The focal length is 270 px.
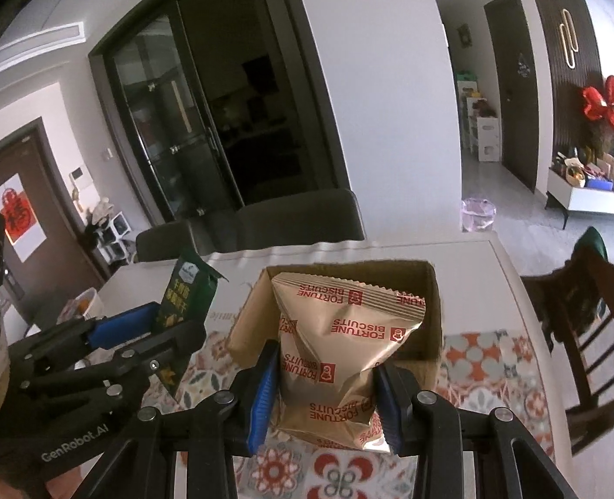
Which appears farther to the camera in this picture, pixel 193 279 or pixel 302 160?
pixel 302 160

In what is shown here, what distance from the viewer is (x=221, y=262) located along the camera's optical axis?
2.503ft

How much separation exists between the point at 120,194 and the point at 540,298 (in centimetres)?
251.0

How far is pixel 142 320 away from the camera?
0.15 m

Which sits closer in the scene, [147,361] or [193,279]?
[147,361]

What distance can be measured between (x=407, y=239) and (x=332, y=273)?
1.083 ft

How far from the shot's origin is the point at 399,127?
3.703 feet

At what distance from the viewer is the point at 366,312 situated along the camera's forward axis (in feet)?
0.33

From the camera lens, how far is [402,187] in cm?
130.5

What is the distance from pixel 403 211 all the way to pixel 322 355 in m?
1.41

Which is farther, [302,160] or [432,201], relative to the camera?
[302,160]

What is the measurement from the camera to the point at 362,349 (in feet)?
0.30

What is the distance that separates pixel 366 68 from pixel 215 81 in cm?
90.3

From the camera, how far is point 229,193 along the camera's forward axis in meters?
1.70

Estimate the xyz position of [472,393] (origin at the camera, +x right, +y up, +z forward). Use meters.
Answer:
(0.224, -0.192, 0.275)

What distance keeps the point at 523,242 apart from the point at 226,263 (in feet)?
6.23

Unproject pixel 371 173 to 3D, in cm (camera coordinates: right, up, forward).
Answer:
(32.2, 39.2, 130.0)

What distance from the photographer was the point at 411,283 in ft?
1.08

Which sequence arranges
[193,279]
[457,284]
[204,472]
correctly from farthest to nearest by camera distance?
[457,284], [193,279], [204,472]

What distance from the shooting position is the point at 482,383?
281mm

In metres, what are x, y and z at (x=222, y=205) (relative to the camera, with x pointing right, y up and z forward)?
(-0.582, 0.306, 1.780)

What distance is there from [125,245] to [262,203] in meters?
1.78

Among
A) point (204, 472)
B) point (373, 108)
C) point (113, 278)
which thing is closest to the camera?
point (204, 472)
